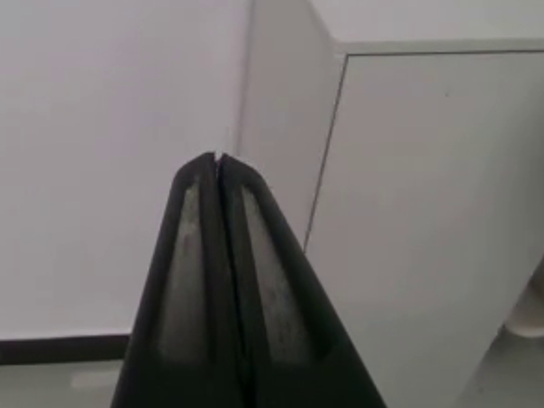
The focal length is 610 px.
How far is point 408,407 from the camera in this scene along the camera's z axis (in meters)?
0.874

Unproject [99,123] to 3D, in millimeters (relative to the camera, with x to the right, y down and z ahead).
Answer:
(-229, -106, 788)

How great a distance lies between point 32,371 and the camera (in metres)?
1.084

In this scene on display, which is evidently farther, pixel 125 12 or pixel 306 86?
pixel 125 12

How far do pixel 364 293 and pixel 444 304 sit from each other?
0.106m

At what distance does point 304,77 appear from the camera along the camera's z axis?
0.538 metres

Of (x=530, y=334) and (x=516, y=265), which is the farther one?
(x=530, y=334)

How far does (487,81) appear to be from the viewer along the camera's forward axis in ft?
1.639

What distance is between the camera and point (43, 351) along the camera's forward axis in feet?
3.541

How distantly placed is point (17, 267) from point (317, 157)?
0.624 m

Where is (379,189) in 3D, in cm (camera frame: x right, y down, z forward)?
(8.9, -1.3, 55.0)

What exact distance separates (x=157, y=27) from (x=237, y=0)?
0.324ft

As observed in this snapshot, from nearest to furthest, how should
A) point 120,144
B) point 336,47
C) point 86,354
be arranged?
1. point 336,47
2. point 120,144
3. point 86,354

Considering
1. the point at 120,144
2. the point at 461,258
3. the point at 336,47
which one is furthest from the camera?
the point at 120,144

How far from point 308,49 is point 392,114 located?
0.290 ft

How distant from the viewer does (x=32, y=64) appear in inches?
28.08

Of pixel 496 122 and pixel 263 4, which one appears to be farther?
pixel 263 4

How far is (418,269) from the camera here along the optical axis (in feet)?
2.128

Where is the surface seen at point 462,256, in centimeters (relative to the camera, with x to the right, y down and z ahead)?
(18.5, 5.2, 65.1)

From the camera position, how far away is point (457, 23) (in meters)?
0.491

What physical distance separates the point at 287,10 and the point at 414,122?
164 millimetres

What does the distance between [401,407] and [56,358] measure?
2.020 feet

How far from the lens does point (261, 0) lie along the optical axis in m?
0.673
